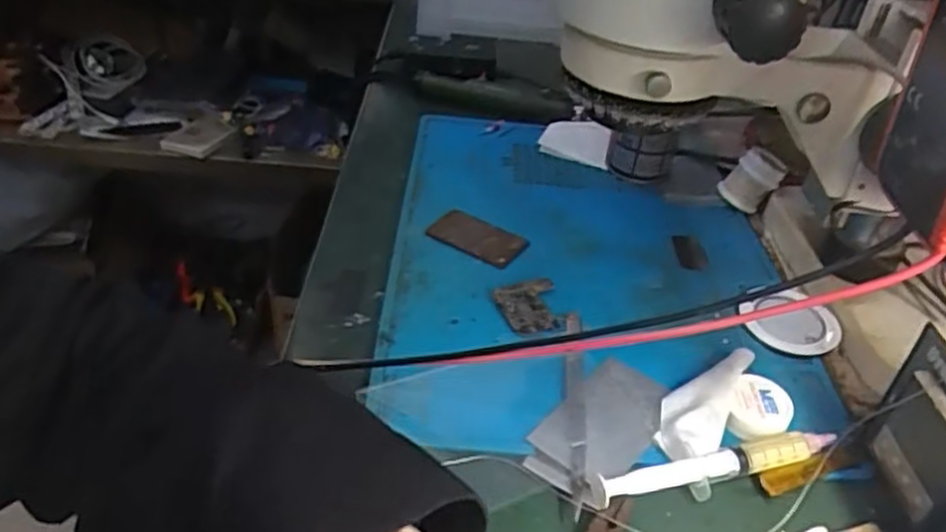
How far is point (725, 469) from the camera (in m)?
0.322
